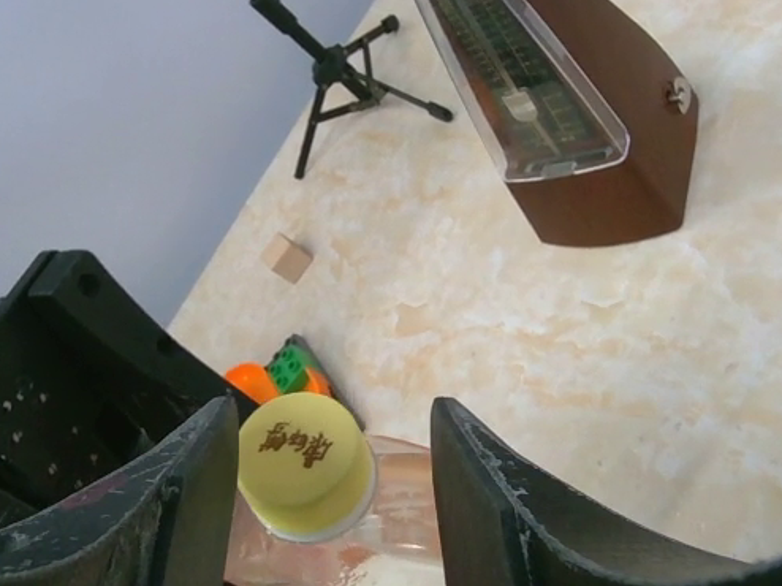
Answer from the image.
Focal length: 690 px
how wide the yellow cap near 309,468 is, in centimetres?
2.8 centimetres.
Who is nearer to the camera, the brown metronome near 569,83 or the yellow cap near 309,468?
The yellow cap.
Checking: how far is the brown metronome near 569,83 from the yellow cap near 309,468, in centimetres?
27.1 centimetres.
